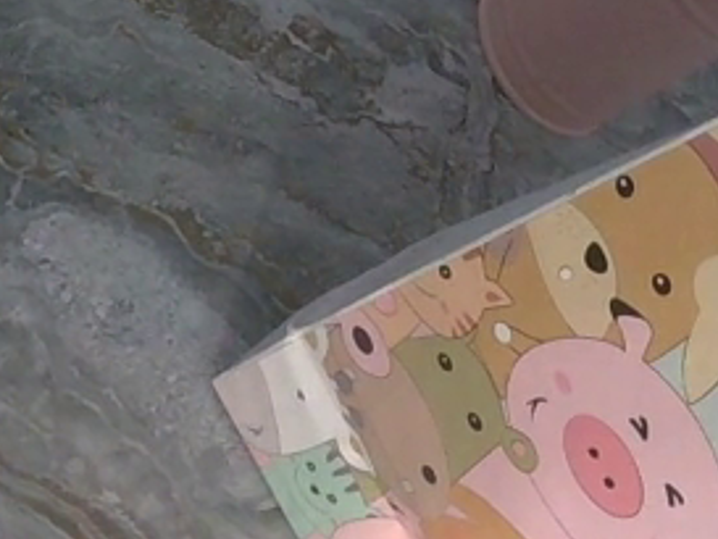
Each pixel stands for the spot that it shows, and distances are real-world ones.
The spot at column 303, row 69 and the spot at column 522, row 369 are 23 centimetres apart.
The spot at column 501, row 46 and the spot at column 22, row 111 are 24 centimetres apart.
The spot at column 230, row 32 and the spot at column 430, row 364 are 20 centimetres apart.
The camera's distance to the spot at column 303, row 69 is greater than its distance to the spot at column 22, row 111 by 8 centimetres.
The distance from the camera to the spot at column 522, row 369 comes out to 26 centimetres.
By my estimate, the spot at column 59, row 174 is 36 centimetres from the camera.
